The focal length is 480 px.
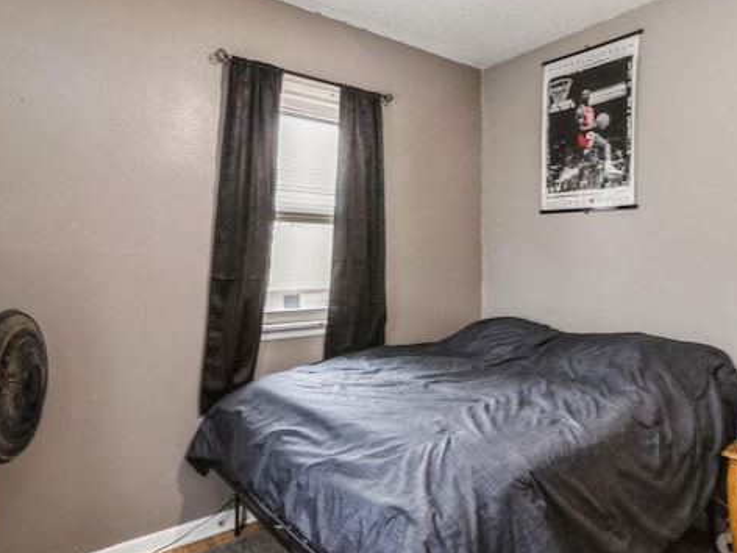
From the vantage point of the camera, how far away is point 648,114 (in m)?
2.55

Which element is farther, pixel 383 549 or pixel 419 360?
pixel 419 360

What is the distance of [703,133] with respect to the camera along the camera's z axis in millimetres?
2360

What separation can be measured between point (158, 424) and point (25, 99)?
4.54 feet

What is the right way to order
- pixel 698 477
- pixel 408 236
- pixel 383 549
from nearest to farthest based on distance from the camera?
pixel 383 549 → pixel 698 477 → pixel 408 236

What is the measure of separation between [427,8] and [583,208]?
1367 mm

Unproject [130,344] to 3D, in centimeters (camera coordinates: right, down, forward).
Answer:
(-101, 29, 202)

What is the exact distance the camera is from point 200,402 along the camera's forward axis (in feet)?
7.21

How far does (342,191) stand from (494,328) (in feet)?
3.85

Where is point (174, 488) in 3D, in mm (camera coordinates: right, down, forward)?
(-882, 963, 2121)

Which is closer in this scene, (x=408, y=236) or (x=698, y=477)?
(x=698, y=477)

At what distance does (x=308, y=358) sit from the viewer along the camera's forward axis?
2.58 m

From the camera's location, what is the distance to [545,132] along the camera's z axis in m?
2.99

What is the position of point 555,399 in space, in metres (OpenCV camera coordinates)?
(0.72, 0.48, 1.86)

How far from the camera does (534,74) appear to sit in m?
3.07

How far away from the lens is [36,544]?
179cm

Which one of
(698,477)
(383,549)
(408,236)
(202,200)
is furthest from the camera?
(408,236)

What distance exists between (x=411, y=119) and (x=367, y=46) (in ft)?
1.56

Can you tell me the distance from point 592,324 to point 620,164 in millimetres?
873

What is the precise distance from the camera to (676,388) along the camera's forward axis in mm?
1990

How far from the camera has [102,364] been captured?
6.42 feet

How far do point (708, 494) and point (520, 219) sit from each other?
5.90 feet

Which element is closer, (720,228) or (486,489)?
(486,489)
